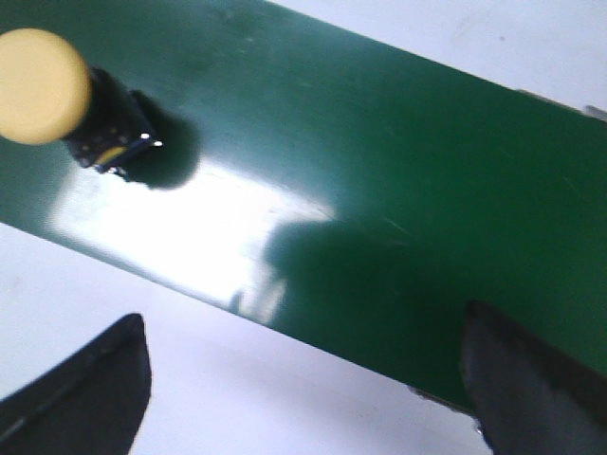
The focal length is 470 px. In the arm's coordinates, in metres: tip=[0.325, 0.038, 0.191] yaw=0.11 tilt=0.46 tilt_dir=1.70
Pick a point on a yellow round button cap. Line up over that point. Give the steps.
Yellow round button cap: pixel (45, 81)
Spot straight below the gripper: (312, 306)
Error right in the picture ≈ -0.086 m
Error up in the picture ≈ 0.081 m
Picture right, in the arm's axes = (cos(yaw), sin(yaw)) = (cos(0.11), sin(0.11)) = (0.994, 0.110)
Picture up, in the arm's axes = (-sin(yaw), cos(yaw)) = (-0.110, 0.994)
Move = error right × picture right + error up × picture up = -0.086 × (0.994, 0.110) + 0.081 × (-0.110, 0.994) = (-0.094, 0.071) m
Goal = tip + move = (0.325, 0.038) + (-0.094, 0.071) = (0.231, 0.109) m
Distance to move = √((-0.094)² + 0.071²) = 0.118 m
Lined up already (within 0.02 m)? 0.118 ≥ 0.02, so no
